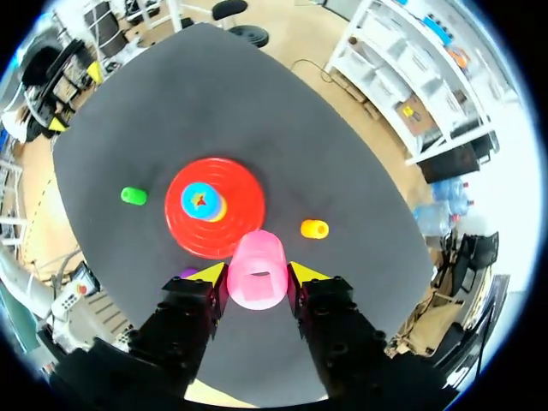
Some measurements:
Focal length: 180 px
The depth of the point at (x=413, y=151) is 107 cm.
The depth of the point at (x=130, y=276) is 27 cm.
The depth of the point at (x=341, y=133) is 35 cm.
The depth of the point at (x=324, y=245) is 32 cm.
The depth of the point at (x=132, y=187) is 29 cm.
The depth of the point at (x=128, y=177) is 29 cm.
